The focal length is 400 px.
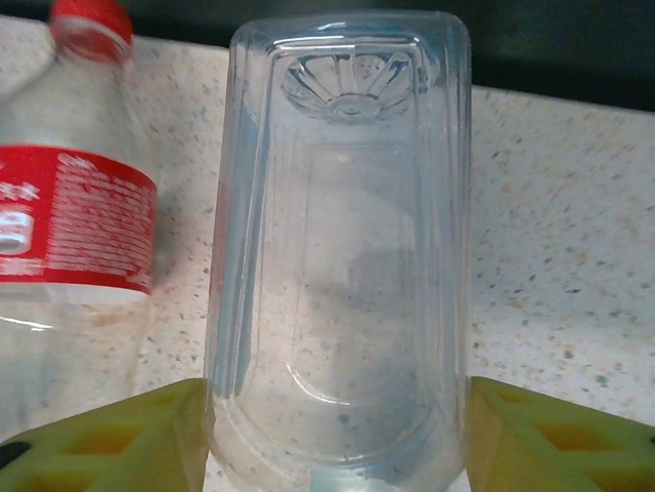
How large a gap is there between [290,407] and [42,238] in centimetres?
9.7

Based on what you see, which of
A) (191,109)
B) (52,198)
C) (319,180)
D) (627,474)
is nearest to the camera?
(627,474)

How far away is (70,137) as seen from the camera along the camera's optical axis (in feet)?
0.445

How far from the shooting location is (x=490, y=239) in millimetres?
167

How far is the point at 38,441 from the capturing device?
0.063m

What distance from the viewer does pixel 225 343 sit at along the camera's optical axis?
0.144 metres

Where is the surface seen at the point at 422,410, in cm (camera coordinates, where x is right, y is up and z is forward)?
(3.0, -5.2, 12.8)

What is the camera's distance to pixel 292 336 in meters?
0.147

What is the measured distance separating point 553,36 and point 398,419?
0.520 feet

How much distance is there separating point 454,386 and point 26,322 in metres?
0.184

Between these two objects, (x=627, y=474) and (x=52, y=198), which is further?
(x=52, y=198)

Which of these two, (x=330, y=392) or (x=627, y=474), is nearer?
(x=627, y=474)

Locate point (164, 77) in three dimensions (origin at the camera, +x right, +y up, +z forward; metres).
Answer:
(-0.084, 0.088, 0.203)

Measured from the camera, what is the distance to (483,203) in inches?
6.75

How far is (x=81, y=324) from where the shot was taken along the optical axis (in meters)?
0.175

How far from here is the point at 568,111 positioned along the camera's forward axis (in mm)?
178

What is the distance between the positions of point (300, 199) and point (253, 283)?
37mm

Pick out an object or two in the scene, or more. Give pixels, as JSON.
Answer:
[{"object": "clear bottle", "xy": [343, 256]}]
